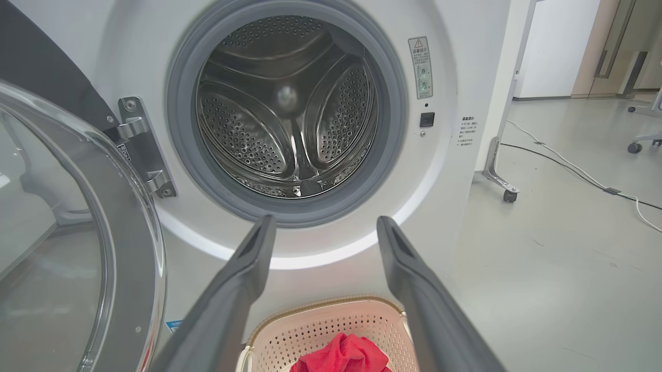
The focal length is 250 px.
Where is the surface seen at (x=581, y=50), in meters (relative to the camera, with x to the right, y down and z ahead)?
(2.563, -1.335, 2.467)

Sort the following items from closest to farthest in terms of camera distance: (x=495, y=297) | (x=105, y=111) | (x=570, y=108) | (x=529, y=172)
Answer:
(x=105, y=111) → (x=495, y=297) → (x=529, y=172) → (x=570, y=108)

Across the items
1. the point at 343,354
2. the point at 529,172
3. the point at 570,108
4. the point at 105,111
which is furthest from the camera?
the point at 570,108

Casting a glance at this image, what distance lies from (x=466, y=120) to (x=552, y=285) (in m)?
0.569

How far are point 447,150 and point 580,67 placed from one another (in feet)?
11.413

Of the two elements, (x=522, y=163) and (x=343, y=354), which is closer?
(x=343, y=354)

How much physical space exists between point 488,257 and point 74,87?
2.933 feet

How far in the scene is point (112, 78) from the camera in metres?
0.264

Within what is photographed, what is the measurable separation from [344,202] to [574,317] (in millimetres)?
599

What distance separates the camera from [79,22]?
0.773 feet

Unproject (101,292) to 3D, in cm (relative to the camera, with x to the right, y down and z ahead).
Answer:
(-19.8, 9.7, 21.2)

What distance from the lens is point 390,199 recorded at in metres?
0.416

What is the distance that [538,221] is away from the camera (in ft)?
2.809

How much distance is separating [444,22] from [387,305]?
16.87 inches

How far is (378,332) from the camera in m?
0.455

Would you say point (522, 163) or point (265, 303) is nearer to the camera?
point (265, 303)

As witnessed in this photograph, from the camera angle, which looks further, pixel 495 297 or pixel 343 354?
pixel 495 297

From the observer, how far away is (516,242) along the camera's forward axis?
2.529 feet

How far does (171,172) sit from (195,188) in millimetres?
37

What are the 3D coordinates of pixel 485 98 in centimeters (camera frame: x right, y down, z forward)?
(21.3, -11.3, 34.8)

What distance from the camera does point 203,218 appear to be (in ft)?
1.219

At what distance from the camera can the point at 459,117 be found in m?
0.353

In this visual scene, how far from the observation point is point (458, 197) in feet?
1.371
